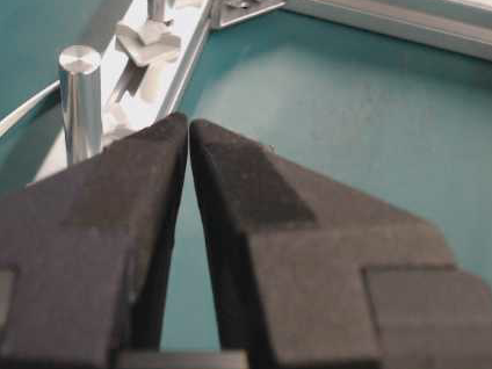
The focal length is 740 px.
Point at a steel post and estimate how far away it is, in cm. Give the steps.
Position in the image: (81, 102)
Edge pixels: (61, 105), (99, 104)
Size in the image = √((99 − 61)² + (105 − 104)²) = 38 px
Physical size ≈ 1.1 cm
Depth = focal length × physical size ÷ size in the image = 740 × 1.1 ÷ 38 = 21.4 cm
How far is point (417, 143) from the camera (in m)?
0.301
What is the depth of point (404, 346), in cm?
7.1
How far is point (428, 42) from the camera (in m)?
0.336
